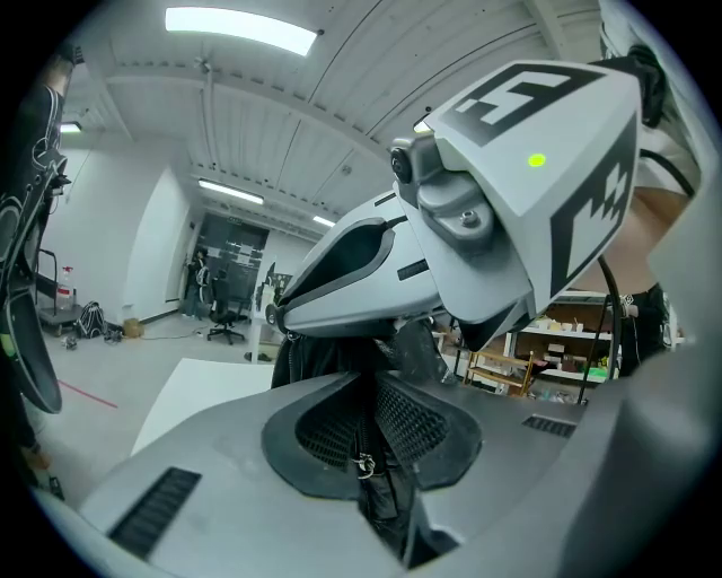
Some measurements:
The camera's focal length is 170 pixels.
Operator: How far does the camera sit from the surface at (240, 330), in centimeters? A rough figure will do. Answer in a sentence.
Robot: Looking through the camera, the surface at (240, 330) is about 294 centimeters away.
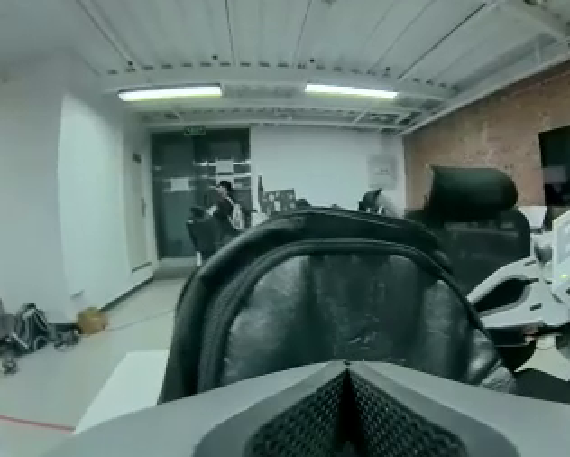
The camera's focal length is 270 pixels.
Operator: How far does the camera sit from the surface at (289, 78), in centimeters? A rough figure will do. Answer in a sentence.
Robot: Looking through the camera, the surface at (289, 78) is about 323 centimeters away.
